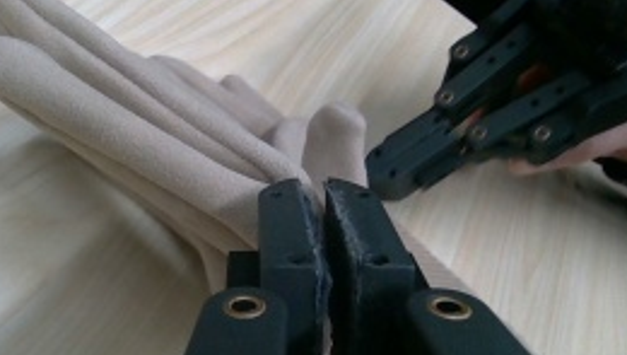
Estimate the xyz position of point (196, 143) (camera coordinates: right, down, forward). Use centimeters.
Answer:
(-3.1, -0.9, 13.5)

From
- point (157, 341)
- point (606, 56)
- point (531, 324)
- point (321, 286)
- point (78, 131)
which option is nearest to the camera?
point (321, 286)

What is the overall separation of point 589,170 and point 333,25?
0.635 feet

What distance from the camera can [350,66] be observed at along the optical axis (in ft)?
0.981

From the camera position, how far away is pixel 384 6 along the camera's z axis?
1.173 ft

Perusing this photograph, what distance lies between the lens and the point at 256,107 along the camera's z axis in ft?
0.681

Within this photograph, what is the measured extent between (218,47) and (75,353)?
6.33 inches

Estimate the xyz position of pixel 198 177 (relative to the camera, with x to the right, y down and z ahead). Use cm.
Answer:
(-2.6, 0.0, 11.6)

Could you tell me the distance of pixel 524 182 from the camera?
1.026ft

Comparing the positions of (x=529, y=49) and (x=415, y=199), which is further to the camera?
(x=415, y=199)

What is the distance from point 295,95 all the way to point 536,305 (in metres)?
0.154

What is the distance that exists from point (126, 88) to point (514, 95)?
169mm

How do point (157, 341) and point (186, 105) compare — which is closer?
point (186, 105)

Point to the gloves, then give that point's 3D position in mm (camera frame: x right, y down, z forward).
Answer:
(119,107), at (-47, -17, 123)

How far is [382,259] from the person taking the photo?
0.268 ft

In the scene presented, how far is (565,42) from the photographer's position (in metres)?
0.213

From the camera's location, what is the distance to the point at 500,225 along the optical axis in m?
0.279

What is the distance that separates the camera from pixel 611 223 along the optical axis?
0.333 m
